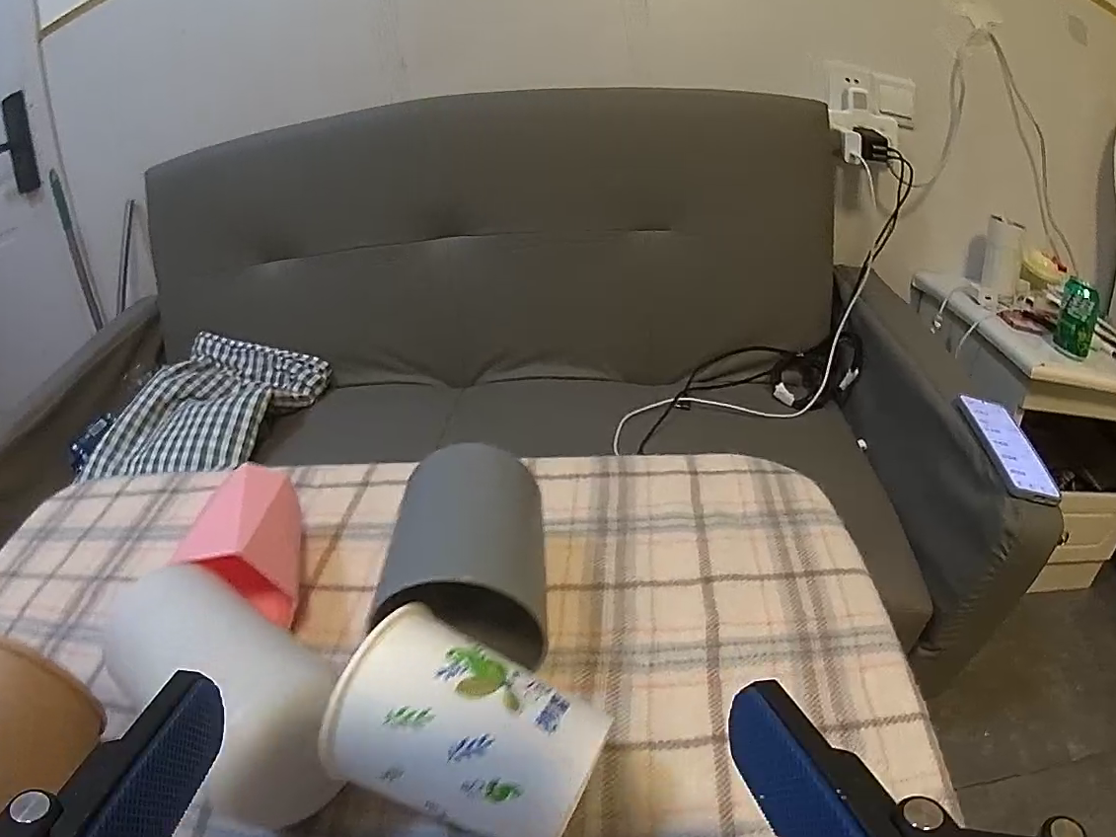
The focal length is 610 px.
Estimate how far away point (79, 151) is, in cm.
92.0
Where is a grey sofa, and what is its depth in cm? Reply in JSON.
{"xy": [497, 257], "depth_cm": 84.8}
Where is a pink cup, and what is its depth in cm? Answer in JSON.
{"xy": [245, 535], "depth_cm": 26.1}
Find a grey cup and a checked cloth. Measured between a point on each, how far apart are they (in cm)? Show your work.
Grey cup: at (469, 535), depth: about 23.4 cm
Checked cloth: at (194, 415), depth: about 81.8 cm
Difference in the image plane: about 43.5 cm
Depth difference = 81.8 - 23.4 = 58.4 cm
Distance = sqrt(difference in the image plane^2 + depth difference^2) = sqrt(43.5^2 + 58.4^2) = 72.8 cm
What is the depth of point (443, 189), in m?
0.814
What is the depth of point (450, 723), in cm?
17.5
